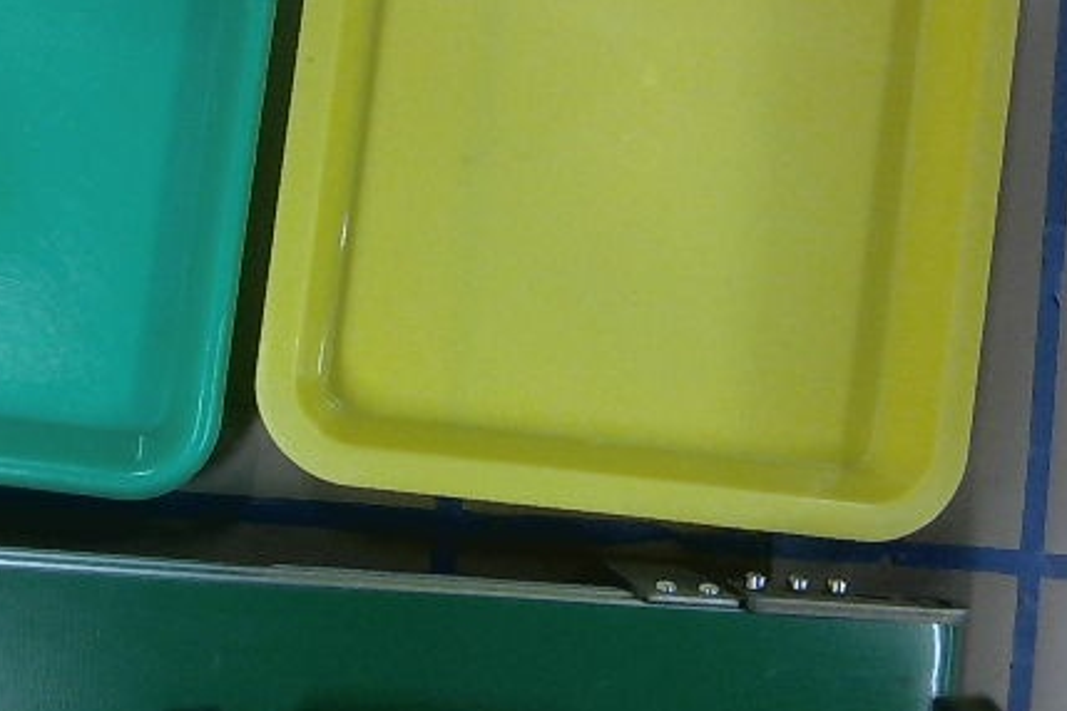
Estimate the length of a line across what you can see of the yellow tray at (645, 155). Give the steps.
Actual span ≈ 26.1 cm
Edge pixels: (298, 57), (1001, 134)
Span in the image = sqrt((1001 - 298)^2 + (134 - 57)^2) = 707 px
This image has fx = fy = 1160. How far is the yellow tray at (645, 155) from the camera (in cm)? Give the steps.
Depth = focal length * actual span / span in the image = 1160 * 26.1 / 707 = 42.8 cm
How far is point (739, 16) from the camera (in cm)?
45.1
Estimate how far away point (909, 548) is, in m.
0.458
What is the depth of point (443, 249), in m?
0.436
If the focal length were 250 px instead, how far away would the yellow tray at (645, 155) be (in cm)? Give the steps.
Depth = focal length * actual span / span in the image = 250 * 26.1 / 707 = 9.2 cm
